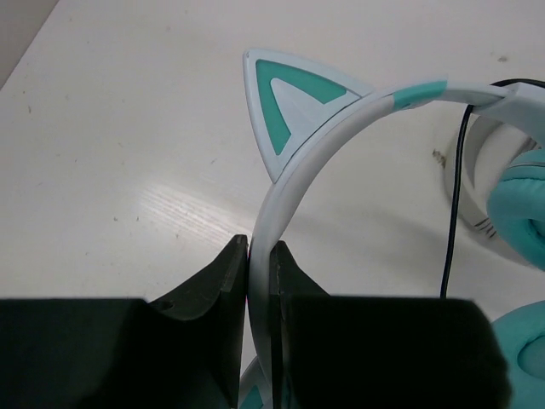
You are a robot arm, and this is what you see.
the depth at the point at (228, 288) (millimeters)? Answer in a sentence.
The range from the camera to the point at (228, 288) is 90 mm.
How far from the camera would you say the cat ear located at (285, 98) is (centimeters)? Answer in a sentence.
Measured from the camera, the cat ear located at (285, 98) is 12.9 cm away.
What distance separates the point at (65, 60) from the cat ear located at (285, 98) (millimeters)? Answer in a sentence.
In the real scene, the point at (65, 60) and the cat ear located at (285, 98) are separated by 429 mm, point to point.
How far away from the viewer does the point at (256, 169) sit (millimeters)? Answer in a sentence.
Relative to the camera, the point at (256, 169) sits at a depth of 400 mm.
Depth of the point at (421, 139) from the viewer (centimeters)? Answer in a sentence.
The point at (421, 139) has a depth from the camera of 40.8 cm.
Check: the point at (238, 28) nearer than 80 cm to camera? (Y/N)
Y
